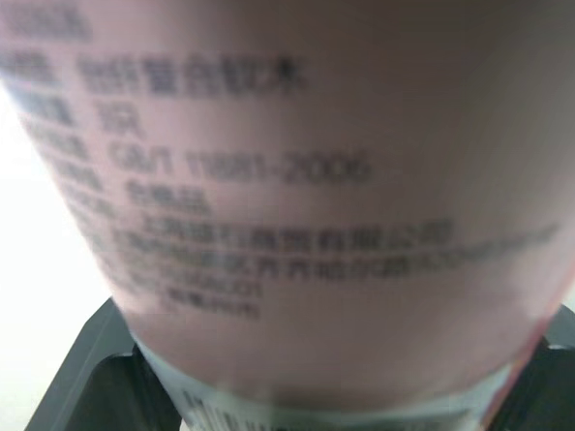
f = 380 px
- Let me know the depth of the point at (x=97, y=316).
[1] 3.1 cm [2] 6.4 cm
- 2
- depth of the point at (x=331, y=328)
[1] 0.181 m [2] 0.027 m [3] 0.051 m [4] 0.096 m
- 3
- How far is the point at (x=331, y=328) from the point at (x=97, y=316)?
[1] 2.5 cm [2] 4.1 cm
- 2
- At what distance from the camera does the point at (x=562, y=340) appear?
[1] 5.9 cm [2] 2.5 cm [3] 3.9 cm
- 1
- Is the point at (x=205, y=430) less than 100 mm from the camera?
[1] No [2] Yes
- 2
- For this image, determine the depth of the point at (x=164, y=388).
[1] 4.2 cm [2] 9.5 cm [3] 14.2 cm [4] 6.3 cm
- 4
